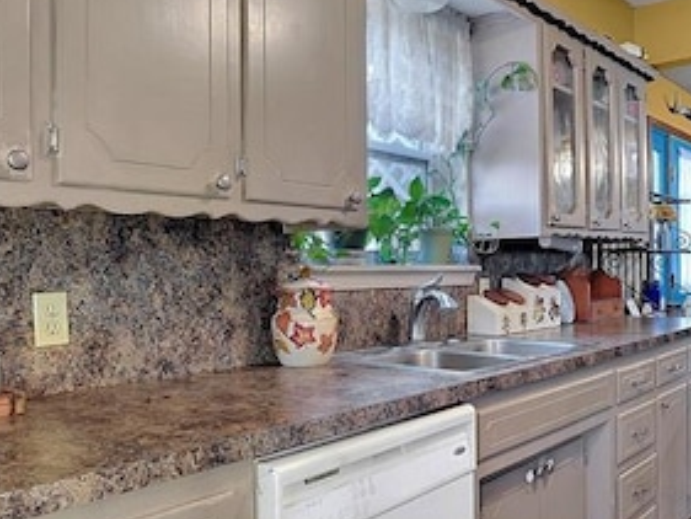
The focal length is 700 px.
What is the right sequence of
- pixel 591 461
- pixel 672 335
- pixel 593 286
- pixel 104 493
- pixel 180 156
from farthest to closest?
1. pixel 593 286
2. pixel 672 335
3. pixel 591 461
4. pixel 180 156
5. pixel 104 493

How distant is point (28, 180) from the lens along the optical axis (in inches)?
47.8

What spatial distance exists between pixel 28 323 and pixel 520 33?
6.76 ft

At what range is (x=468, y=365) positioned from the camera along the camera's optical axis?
2.22m

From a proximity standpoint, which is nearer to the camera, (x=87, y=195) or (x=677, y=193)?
(x=87, y=195)

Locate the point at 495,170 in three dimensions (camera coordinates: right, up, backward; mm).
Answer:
(606, 353, -2730)

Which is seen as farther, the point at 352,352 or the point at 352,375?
the point at 352,352

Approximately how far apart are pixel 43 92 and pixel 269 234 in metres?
0.83

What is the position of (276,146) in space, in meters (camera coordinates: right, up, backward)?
(-0.15, 0.26, -1.62)

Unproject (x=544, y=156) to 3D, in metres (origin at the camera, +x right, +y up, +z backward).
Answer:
(0.78, 0.40, -2.64)

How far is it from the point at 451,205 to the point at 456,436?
4.00 feet

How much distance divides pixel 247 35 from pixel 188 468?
3.09 feet

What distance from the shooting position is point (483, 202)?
2.76m

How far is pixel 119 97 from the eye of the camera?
1.33 m

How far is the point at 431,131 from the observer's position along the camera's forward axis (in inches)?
102

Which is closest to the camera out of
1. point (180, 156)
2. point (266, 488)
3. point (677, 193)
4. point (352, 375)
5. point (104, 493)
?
point (104, 493)

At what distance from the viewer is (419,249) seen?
259cm

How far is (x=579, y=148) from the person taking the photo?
2.90 m

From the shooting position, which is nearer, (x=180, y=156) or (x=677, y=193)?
(x=180, y=156)

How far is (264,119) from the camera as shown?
1.59m

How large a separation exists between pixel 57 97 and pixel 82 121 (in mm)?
55

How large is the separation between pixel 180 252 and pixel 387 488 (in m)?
0.79

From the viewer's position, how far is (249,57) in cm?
156
